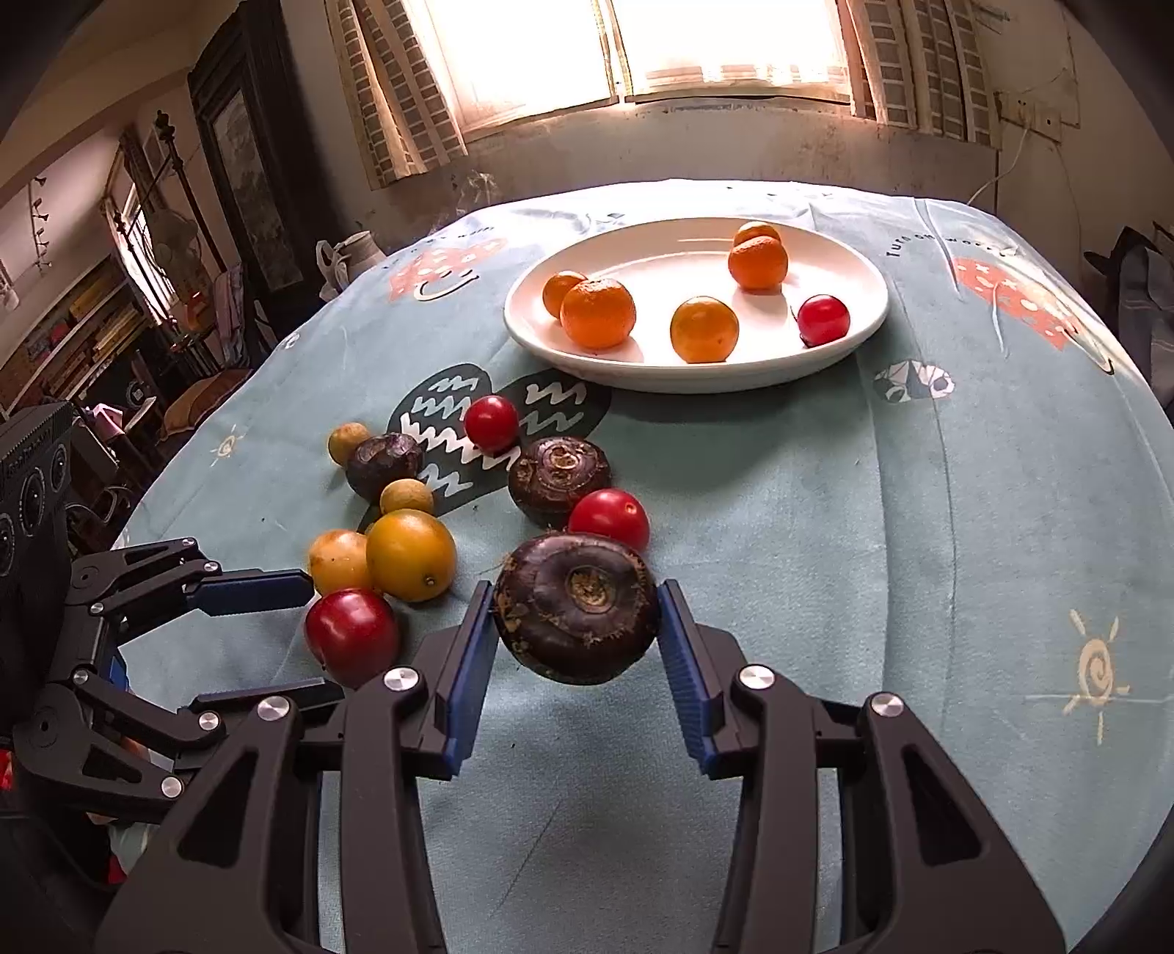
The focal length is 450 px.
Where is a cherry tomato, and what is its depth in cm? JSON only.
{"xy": [491, 419], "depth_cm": 22.5}
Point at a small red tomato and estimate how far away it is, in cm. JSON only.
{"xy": [609, 511], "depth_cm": 16.0}
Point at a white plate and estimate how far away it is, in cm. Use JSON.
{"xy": [674, 260], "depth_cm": 34.1}
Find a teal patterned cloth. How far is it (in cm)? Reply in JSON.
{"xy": [943, 518], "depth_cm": 13.5}
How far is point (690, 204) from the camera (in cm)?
43.4
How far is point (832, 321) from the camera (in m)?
0.205
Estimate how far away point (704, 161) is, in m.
0.860
